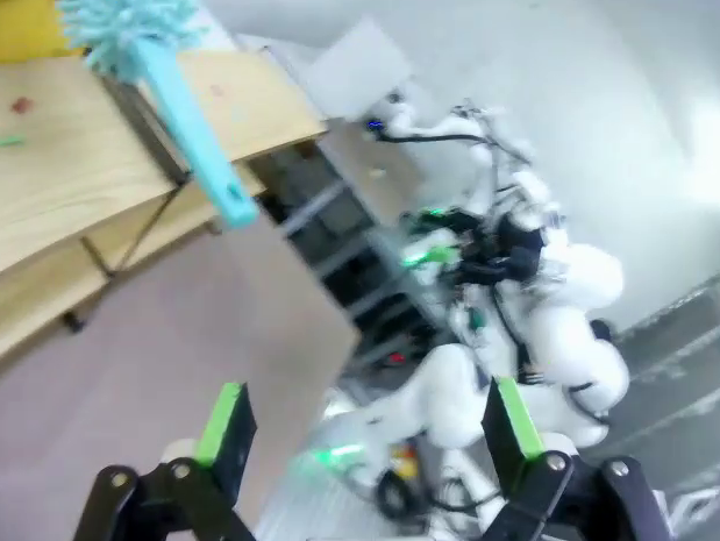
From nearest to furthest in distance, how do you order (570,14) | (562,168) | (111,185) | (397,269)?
(111,185), (397,269), (570,14), (562,168)

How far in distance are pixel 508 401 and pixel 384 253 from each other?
1.85 meters

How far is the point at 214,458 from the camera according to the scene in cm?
10.0

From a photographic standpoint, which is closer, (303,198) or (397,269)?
(397,269)

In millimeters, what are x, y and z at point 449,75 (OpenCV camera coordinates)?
(685, -1505, 2963)

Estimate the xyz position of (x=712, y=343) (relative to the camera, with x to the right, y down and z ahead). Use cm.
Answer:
(286.7, 58.1, 253.4)

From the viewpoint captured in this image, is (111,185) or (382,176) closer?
(111,185)

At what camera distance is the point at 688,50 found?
63.45 inches

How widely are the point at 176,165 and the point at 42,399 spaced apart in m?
0.38

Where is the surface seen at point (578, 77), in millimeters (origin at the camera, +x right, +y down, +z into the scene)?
(1632, -1453, 2637)

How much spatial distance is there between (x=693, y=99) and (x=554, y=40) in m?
1.13

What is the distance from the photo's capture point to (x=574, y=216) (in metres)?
3.16

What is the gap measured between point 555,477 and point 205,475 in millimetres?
86

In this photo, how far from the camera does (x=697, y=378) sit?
2434mm

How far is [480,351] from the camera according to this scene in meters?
2.03

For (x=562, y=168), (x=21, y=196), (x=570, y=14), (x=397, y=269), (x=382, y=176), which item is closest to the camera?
(x=21, y=196)

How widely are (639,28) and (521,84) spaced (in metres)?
1.04

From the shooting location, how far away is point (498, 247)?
0.56m

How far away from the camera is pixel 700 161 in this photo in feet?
7.41

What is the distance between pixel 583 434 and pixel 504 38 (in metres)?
2.88

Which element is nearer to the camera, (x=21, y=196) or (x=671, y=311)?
(x=21, y=196)

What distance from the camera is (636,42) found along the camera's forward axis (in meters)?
2.16

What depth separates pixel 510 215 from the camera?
55.9 cm
